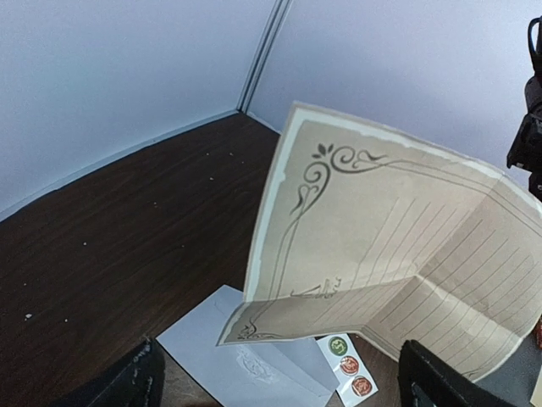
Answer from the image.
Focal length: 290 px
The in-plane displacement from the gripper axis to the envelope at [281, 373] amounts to 0.2 centimetres right and 24.1 centimetres down.
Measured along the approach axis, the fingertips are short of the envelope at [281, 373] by 15.4 centimetres.
